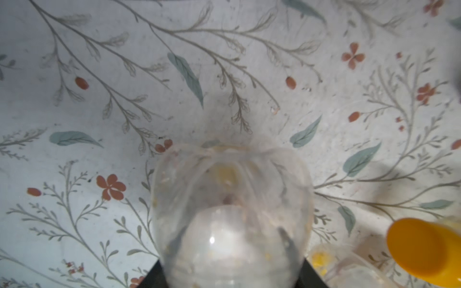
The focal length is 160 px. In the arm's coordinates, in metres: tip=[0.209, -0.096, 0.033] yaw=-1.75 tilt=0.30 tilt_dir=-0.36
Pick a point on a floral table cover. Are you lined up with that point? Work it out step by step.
Floral table cover: pixel (125, 78)
Where the gripper would land: (227, 211)
Error right in the image ~ -0.062 m
Error up in the image ~ 0.086 m
Image right, in the arm's axes = (cos(yaw), sin(yaw)) = (cos(-1.75), sin(-1.75)) = (-0.178, -0.984)
Image up, in the arm's axes = (-sin(yaw), cos(yaw)) = (0.984, -0.178)
Move = error right * image right + error up * image up = -0.062 * (-0.178, -0.984) + 0.086 * (0.984, -0.178) = (0.096, 0.046) m
New position = tip + move = (0.209, -0.096) + (0.096, 0.046) = (0.305, -0.050) m
Length of the move = sqrt(0.096**2 + 0.046**2) = 0.106 m
Lined up (within 0.02 m)? 0.106 >= 0.02, so no
